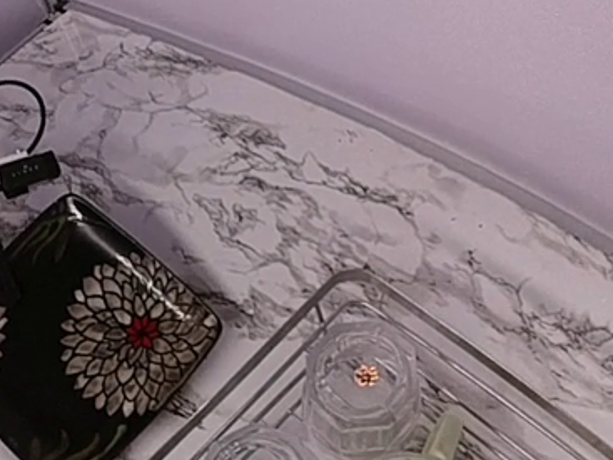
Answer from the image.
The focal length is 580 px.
Prompt: Camera distance of point column 142, row 345, in cm?
Response: 44.0

Prompt: Checking: how far is point column 390, row 383 from my camera right now, in cm?
Response: 31.2

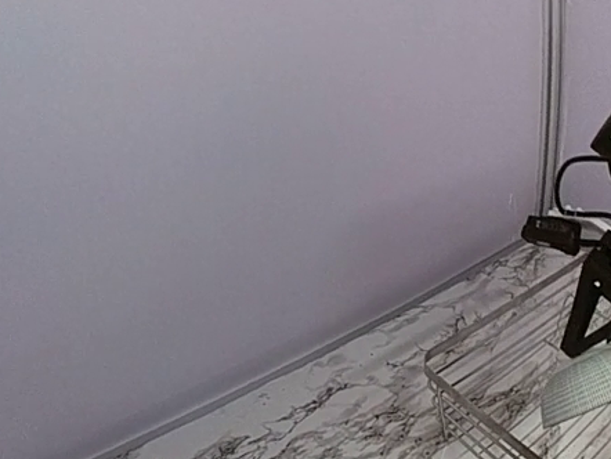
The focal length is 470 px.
Prompt: Camera distance of point column 279, row 313, in cm?
Response: 59.9

Prompt: Checking: how far is point column 36, row 390 from my camera right now, in cm?
Response: 45.3

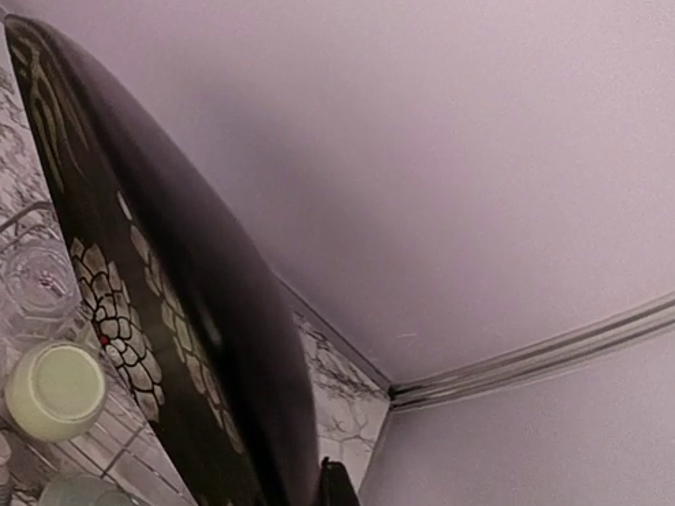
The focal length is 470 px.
Prompt: Camera distance of point column 272, row 229, in cm?
Response: 59.4

Prompt: Checking: how far is point column 247, row 51 from my camera right now, in cm?
Response: 44.6

